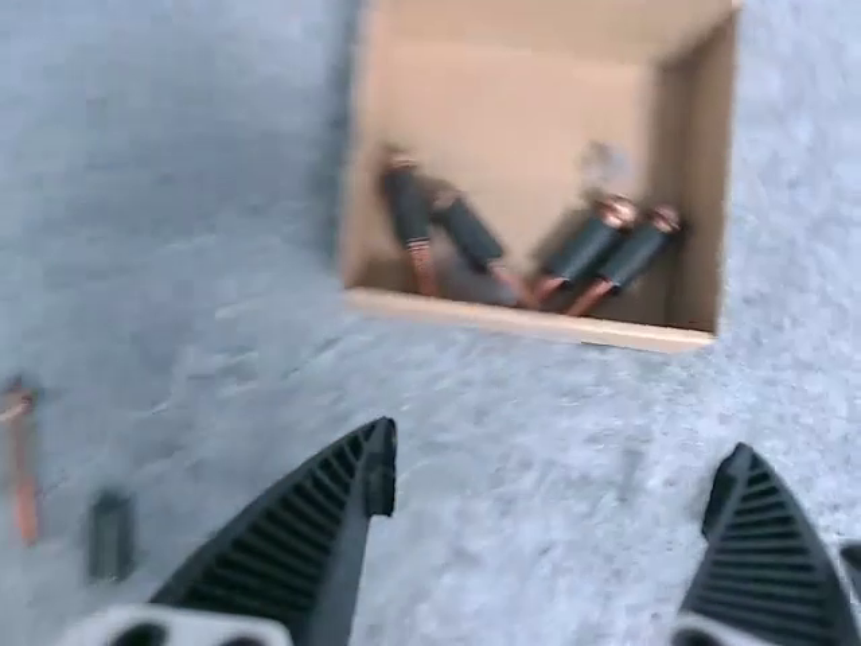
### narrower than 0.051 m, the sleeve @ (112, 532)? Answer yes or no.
Yes.

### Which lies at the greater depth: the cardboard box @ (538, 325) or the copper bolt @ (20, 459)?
The copper bolt.

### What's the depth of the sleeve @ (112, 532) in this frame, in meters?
Approx. 0.290 m.

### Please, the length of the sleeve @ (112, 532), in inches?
Approx. 1.7 in.

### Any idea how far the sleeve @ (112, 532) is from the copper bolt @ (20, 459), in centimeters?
Approx. 5.7 cm.

